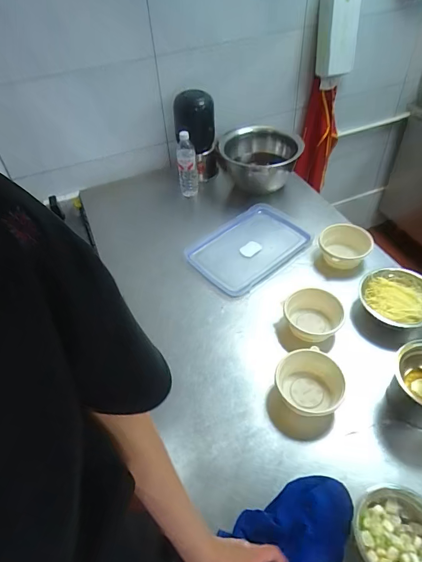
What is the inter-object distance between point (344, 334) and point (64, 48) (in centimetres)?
126.9

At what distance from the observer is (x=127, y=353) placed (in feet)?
1.149

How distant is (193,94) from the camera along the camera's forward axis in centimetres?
129.2

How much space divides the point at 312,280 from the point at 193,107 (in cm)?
73.0

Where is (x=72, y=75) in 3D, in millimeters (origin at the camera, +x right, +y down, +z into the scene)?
(-487, -723, 1321)

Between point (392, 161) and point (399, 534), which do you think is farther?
point (392, 161)

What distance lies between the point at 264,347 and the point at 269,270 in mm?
242

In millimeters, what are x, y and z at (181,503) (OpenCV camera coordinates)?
(-37, 278, 468)

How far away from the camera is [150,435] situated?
1.484 ft

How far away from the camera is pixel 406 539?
621 millimetres

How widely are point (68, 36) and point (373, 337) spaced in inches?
51.11

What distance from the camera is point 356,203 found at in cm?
218.4

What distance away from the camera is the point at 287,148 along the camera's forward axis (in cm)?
135.5

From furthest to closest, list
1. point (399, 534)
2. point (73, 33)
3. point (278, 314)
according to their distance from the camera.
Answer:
1. point (73, 33)
2. point (278, 314)
3. point (399, 534)

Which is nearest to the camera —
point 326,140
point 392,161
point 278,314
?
point 278,314

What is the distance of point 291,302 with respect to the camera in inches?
38.21

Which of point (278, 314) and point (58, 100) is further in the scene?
point (58, 100)

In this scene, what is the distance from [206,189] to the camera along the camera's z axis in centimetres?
146.8

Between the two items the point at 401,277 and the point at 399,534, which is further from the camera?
the point at 401,277

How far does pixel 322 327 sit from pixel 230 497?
0.459 m

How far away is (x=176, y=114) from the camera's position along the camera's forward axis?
137.0 cm

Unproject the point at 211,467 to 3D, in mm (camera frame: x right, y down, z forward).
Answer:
(1, 364, 734)

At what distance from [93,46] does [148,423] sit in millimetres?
1266
